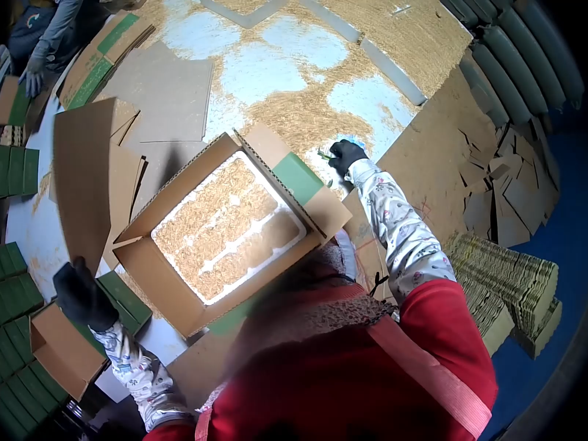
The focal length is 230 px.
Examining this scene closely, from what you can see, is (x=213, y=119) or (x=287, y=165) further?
(x=213, y=119)

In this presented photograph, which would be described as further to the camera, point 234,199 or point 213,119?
point 213,119

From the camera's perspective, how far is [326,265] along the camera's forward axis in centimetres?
52.2

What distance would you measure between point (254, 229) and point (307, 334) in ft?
0.680

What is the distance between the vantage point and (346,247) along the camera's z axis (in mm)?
604

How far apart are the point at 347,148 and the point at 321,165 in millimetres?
100

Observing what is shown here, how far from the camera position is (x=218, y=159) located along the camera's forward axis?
1.177 feet

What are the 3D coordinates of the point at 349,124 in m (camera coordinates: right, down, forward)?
(0.145, -0.241, 0.525)

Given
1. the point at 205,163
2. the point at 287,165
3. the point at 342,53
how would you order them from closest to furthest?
the point at 205,163 → the point at 287,165 → the point at 342,53

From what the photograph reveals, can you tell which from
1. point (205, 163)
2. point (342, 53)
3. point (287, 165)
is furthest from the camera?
point (342, 53)

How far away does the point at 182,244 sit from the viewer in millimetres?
374

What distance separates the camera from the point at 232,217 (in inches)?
14.66

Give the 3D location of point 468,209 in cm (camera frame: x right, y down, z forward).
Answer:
(135.7, -7.5, 136.6)

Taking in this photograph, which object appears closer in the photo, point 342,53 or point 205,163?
point 205,163

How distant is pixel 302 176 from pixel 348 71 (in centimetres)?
35.0

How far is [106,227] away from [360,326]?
0.413m

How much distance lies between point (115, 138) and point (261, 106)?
1.421 feet

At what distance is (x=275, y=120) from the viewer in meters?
0.500

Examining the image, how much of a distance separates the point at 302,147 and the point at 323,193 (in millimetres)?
142

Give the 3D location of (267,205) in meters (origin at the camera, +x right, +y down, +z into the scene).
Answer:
(-0.043, -0.024, 0.372)

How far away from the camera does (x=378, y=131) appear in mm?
539

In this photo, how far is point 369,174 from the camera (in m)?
0.433

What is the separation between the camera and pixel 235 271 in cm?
38.4
